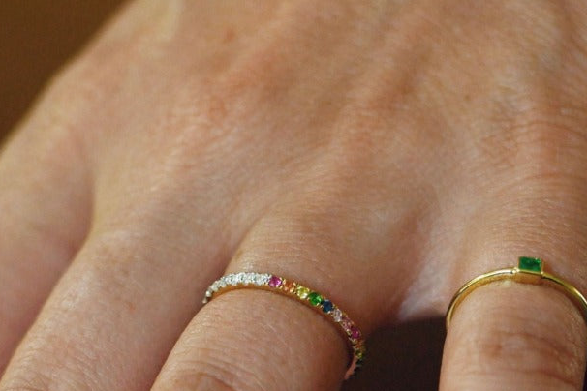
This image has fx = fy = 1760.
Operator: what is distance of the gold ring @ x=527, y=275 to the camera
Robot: 21.3 centimeters.
